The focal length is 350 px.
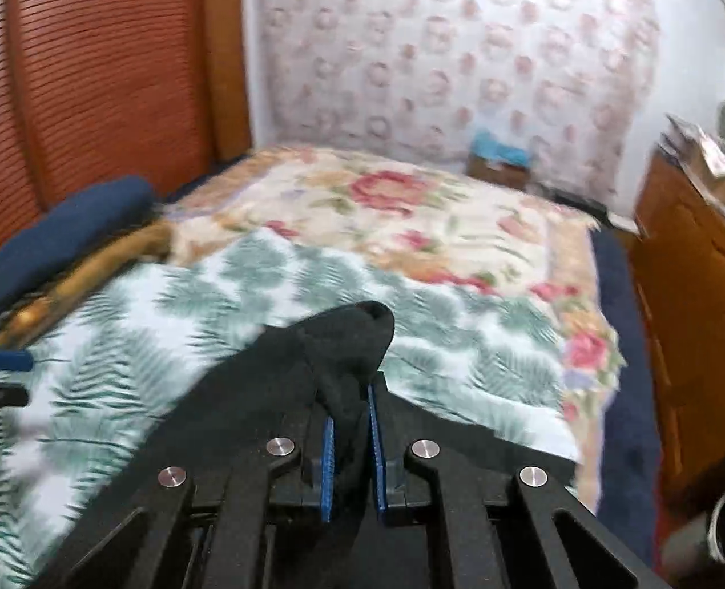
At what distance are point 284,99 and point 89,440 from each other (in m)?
2.217

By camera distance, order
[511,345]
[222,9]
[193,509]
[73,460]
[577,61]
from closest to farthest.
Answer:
[193,509] → [73,460] → [511,345] → [577,61] → [222,9]

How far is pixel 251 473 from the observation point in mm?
72

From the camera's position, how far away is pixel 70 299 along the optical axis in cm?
31.6

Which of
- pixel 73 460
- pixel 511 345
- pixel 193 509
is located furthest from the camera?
pixel 511 345

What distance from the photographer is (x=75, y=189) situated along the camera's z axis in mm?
731

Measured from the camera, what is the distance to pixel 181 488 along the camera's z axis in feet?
0.199

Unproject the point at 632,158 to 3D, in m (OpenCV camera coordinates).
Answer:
(1.474, -0.722, 1.389)

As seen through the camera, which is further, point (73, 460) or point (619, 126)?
point (619, 126)

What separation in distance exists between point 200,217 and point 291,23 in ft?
4.969

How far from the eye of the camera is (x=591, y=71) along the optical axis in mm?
1214

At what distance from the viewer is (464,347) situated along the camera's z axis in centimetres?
54.4

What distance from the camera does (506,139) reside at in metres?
1.674

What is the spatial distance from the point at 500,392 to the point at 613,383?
1.031 ft

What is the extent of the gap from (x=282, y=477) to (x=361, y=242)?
0.842 meters

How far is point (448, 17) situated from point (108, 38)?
60.60 inches

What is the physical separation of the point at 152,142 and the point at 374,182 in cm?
79.8

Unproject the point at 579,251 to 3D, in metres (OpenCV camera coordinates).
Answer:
(0.664, -0.126, 0.928)

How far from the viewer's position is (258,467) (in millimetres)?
74

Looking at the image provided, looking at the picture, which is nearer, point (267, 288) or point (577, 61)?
point (267, 288)

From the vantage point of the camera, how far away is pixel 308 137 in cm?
208.0

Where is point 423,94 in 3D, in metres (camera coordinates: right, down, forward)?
(0.339, -1.080, 1.674)

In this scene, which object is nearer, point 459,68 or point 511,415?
point 511,415
